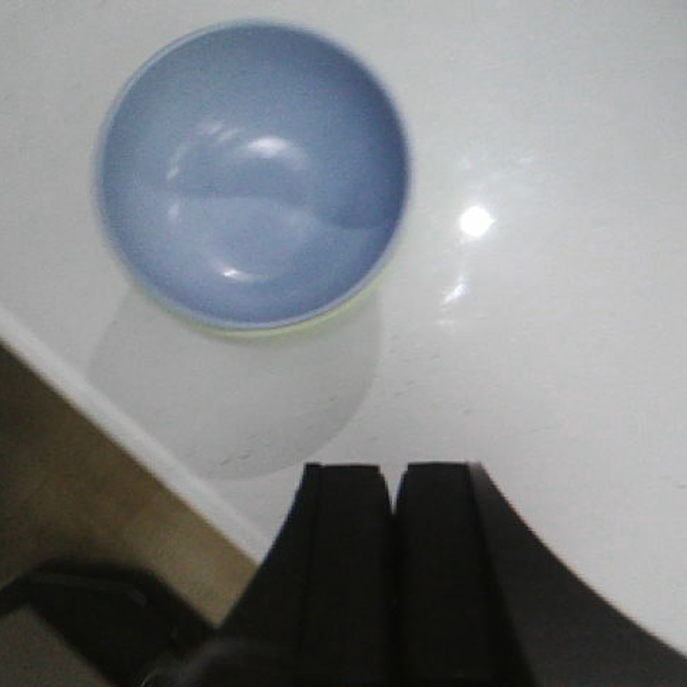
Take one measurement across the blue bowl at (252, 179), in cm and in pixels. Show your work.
Real size: about 13.3 cm
Edges: (98, 176), (407, 176)
Size in pixels = 407 - 98 = 309 px
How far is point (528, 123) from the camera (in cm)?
41.3
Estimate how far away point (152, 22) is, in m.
0.436
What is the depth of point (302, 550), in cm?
9.0
